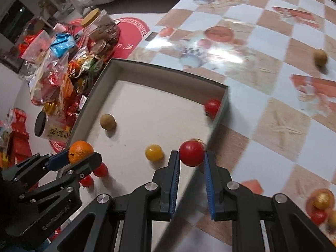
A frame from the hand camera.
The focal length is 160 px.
### How far should the jaws open to grab the red tomato located at (192, 153)? Say it as you would aloud.
two centimetres

### Estimate depth: the checkered tablecloth located at (272, 41). Say it as you would aloud.
twenty-one centimetres

### Estimate how far the checkered tablecloth located at (272, 41) lies from the red tomato located at (192, 153) in the physical scene. Say it as you would aloud.
twenty-two centimetres

